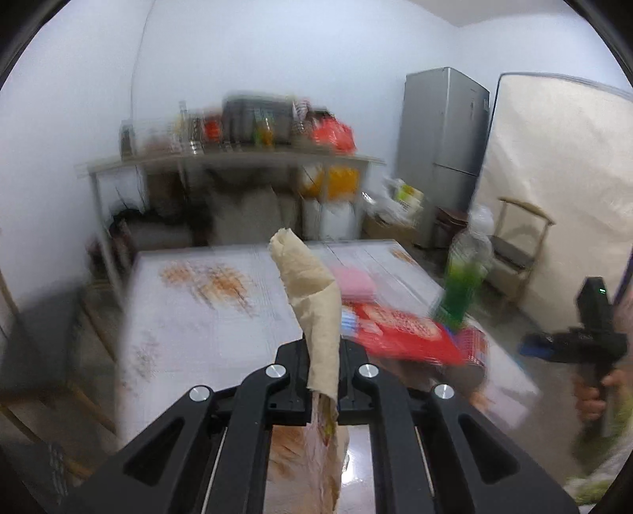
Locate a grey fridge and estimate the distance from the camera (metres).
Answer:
(439,150), 1.540 metres

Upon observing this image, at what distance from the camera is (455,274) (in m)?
0.333

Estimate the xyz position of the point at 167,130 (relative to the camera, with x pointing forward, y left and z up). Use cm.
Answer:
(82.2, 67.7, 62.1)

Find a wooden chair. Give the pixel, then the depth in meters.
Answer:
(518, 244), 1.268 meters

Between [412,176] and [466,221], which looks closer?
[466,221]

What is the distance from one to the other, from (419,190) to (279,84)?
1447 millimetres

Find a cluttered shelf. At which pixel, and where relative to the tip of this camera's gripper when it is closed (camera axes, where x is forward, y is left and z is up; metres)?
[237, 157], offset (0.566, 0.253, 0.385)

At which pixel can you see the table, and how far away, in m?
(197, 316), 0.372 m

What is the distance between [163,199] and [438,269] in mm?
1929

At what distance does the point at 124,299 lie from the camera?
2.884ft

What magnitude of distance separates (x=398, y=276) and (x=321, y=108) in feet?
5.412

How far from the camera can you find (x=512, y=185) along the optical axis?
1.292 m

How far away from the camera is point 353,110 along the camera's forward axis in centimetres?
178.2

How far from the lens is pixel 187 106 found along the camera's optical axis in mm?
1409

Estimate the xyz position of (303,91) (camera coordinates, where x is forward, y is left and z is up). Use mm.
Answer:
(1605, 109, 1423)

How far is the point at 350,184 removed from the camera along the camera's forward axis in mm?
1791

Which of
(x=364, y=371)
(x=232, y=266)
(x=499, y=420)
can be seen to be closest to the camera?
(x=364, y=371)

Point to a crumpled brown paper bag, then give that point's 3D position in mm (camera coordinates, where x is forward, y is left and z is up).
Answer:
[316,300], at (102, 0, -14)

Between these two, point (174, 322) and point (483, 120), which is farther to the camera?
point (483, 120)

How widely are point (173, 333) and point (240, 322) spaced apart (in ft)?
0.374

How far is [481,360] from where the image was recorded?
25.0cm

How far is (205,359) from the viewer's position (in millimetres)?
298
